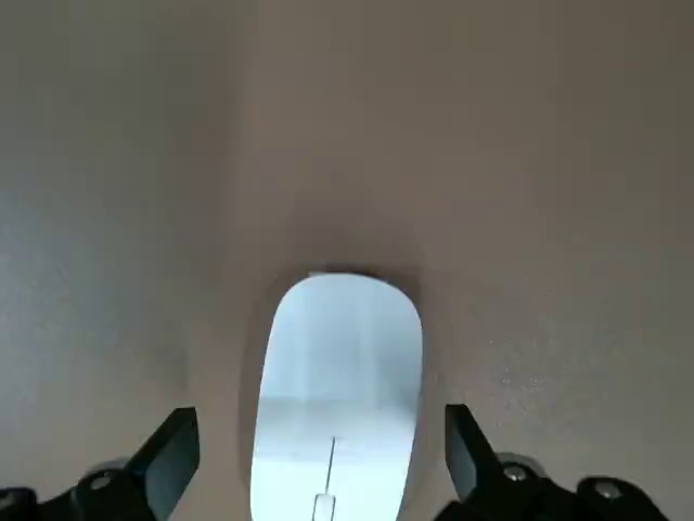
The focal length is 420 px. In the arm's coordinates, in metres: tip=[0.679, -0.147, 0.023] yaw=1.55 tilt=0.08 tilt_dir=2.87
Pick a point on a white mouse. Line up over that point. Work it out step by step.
White mouse: at (337, 391)
Spot straight below the gripper: (325, 409)
Offset right in the image ≈ 0.005 m
Offset up in the image ≈ 0.008 m
Image right, in the arm's axes = (cos(yaw), sin(yaw)) = (cos(1.55), sin(1.55)) = (0.021, 1.000)
Image up, in the arm's axes = (-sin(yaw), cos(yaw)) = (-1.000, 0.021)
Move = offset right · image right + offset up · image up = 0.005 · (0.021, 1.000) + 0.008 · (-1.000, 0.021) = (-0.008, 0.005) m
Target = tip + move = (0.679, -0.147) + (-0.008, 0.005) = (0.671, -0.142) m
Length of the move = √((-0.008)² + 0.005²) = 0.009 m
Lined up before moving (within 0.02 m)? 0.009 < 0.02, so yes
